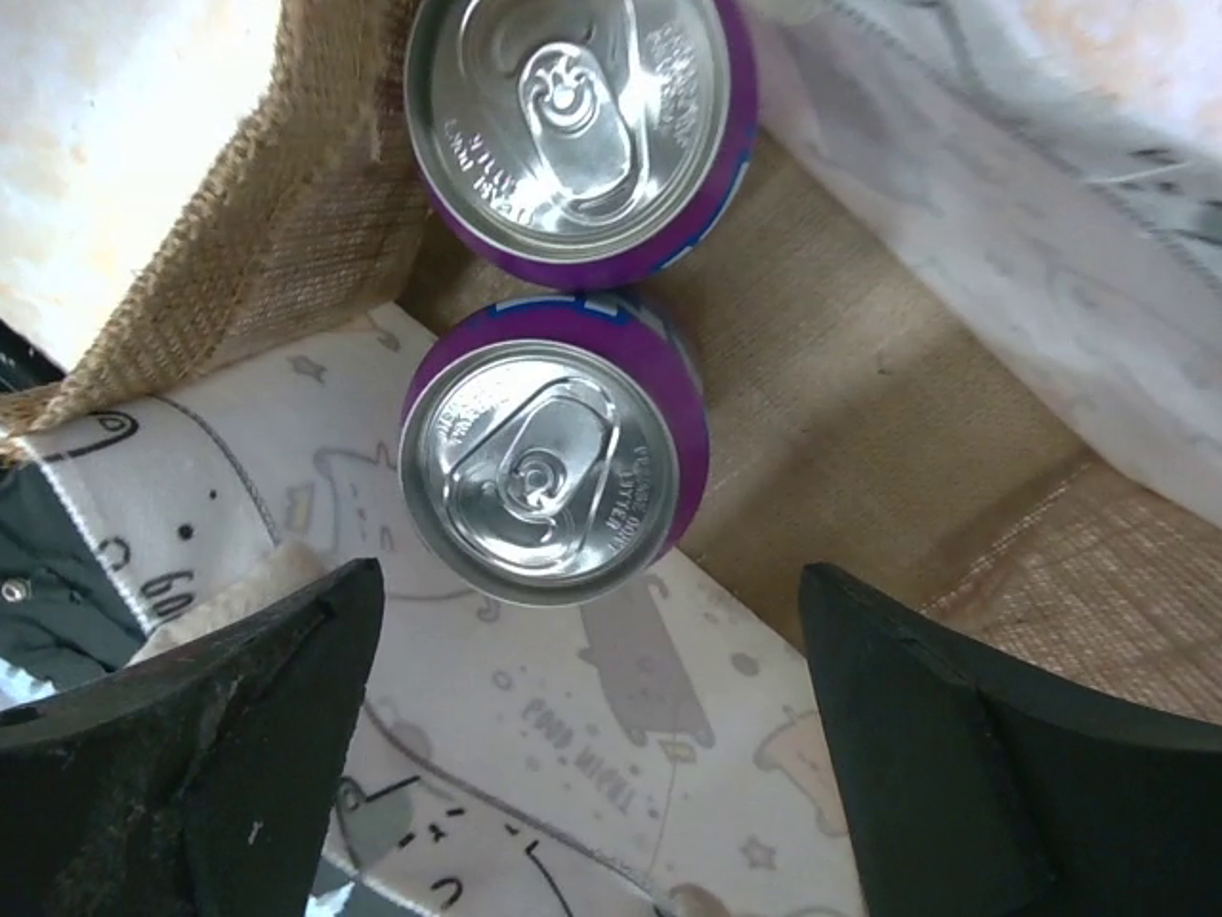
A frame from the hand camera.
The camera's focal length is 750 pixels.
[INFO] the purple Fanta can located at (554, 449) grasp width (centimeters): 6.2
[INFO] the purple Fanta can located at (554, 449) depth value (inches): 5.6
